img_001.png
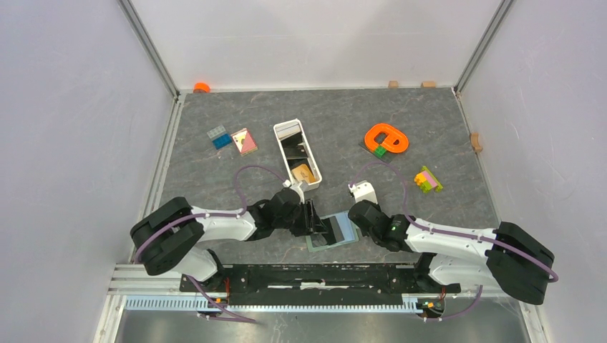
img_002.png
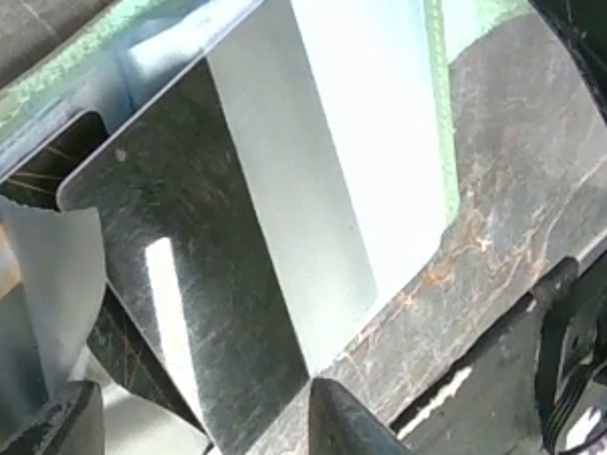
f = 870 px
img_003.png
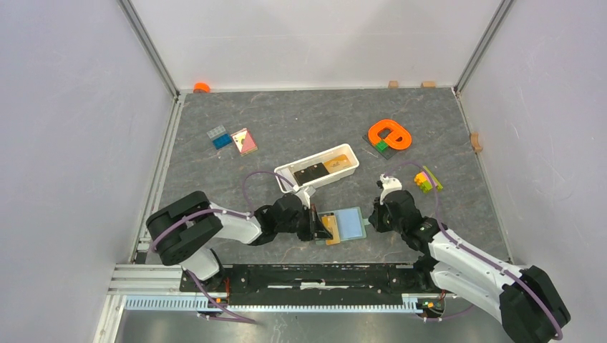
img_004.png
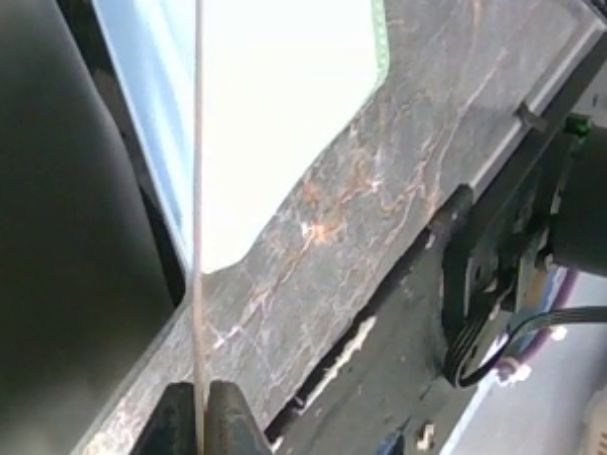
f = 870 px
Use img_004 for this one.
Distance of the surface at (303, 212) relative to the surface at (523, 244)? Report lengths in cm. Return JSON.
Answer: {"value_cm": 15.8}
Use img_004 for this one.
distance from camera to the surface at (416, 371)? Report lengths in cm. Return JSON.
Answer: {"value_cm": 31.9}
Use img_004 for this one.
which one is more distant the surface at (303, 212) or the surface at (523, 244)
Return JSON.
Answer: {"value": "surface at (523, 244)"}
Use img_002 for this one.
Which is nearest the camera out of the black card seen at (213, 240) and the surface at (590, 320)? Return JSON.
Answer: {"value": "black card seen at (213, 240)"}
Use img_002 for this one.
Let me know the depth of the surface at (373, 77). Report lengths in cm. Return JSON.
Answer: {"value_cm": 19.2}
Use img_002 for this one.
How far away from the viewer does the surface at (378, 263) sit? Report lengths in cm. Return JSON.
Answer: {"value_cm": 21.4}
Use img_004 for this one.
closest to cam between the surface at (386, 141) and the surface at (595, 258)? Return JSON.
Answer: {"value": "surface at (386, 141)"}
